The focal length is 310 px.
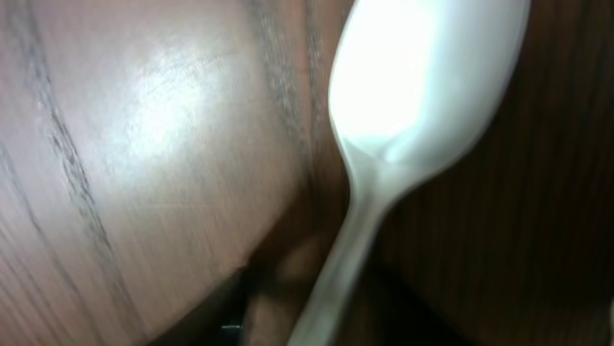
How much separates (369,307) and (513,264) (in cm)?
4.4

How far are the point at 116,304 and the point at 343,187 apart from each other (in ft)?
0.292

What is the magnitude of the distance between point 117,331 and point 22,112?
0.079 m

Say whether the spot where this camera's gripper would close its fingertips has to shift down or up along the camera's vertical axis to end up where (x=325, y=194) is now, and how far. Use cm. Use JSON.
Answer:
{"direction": "up", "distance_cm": 2.8}

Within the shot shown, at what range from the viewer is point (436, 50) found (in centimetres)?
6.6

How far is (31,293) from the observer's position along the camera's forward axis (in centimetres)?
10.6

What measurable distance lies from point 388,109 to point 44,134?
0.089 metres

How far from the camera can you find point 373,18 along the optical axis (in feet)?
0.214

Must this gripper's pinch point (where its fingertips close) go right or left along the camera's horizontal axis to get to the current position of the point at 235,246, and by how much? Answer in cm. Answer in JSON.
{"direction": "left", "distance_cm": 2.1}

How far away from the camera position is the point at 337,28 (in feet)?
0.220

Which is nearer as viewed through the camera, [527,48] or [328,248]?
[527,48]

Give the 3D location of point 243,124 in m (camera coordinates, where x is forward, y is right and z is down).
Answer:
(0.078, -0.017, -0.012)

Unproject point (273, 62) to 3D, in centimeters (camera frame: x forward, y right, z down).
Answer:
(7.2, -0.8, -2.6)

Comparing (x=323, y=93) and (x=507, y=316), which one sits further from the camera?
(x=507, y=316)

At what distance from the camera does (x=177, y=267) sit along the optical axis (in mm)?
98

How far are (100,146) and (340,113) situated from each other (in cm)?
6.4

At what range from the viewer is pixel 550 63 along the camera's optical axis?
6.9cm

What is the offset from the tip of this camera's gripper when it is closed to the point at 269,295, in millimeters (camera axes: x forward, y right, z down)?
(6, -12, 6)

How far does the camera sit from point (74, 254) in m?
0.098

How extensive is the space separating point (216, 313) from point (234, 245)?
30mm

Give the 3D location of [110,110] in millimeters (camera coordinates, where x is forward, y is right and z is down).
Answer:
(78, -51, -16)

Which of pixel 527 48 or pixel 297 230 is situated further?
pixel 297 230

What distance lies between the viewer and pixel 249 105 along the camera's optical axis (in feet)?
0.250

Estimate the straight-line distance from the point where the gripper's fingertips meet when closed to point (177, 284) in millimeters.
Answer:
42

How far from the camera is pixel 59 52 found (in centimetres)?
7.3
